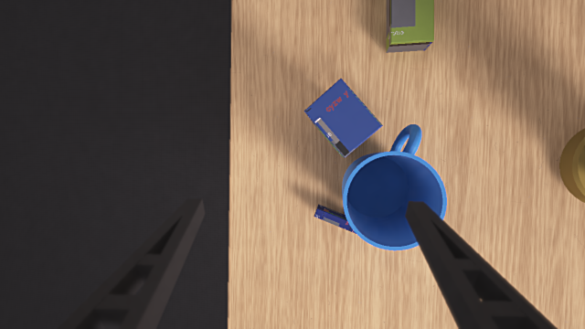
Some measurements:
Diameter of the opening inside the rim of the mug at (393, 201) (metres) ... 0.074
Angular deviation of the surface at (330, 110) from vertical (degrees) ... 90
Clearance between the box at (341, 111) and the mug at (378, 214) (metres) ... 0.012
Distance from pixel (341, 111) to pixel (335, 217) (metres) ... 0.133
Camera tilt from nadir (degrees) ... 9
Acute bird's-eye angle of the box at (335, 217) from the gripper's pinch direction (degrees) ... 20
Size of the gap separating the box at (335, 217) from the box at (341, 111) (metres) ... 0.063
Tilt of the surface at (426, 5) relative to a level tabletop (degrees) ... 0
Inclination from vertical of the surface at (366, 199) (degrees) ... 90
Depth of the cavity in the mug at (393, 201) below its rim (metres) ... 0.105
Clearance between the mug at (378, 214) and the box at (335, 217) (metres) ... 0.005
